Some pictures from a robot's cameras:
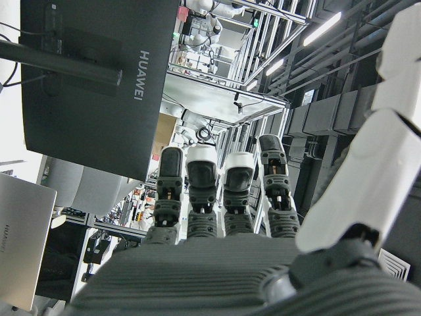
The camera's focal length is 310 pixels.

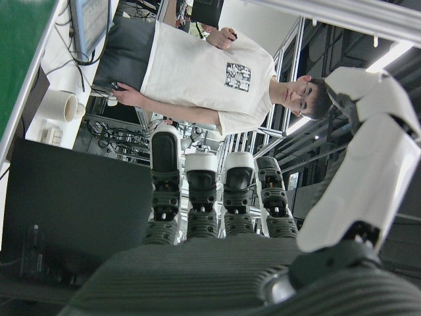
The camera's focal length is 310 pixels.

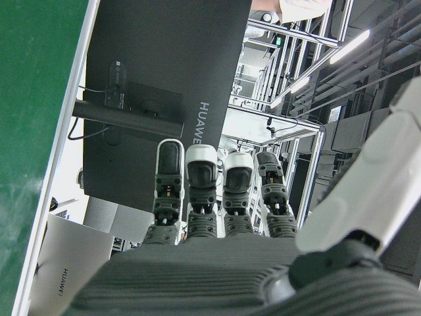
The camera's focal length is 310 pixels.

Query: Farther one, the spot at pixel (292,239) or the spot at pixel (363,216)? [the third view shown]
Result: spot at pixel (292,239)
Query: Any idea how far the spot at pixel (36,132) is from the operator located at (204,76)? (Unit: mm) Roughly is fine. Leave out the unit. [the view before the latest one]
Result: 857
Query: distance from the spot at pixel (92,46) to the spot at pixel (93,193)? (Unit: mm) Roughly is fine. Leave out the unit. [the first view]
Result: 1547
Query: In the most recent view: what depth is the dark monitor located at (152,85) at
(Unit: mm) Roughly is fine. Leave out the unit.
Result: 653
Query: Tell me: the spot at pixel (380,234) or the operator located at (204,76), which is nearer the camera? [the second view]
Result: spot at pixel (380,234)
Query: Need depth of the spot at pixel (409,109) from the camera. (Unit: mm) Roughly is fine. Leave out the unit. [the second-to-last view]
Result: 113
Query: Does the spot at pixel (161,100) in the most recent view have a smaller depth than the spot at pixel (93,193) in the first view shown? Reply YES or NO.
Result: YES
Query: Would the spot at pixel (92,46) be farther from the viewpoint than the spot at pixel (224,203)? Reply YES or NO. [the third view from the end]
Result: YES
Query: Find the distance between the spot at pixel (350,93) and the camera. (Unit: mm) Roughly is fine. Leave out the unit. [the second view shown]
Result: 141
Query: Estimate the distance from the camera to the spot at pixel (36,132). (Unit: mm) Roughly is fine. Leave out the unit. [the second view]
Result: 889
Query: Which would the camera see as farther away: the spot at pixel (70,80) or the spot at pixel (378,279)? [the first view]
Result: spot at pixel (70,80)
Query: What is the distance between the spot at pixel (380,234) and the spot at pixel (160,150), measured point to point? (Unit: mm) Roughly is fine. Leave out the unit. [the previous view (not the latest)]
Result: 140
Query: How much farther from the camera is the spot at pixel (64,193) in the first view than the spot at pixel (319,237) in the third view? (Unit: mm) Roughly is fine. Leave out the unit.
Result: 1836
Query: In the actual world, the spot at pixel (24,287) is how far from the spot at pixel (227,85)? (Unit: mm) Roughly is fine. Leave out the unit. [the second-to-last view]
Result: 1239
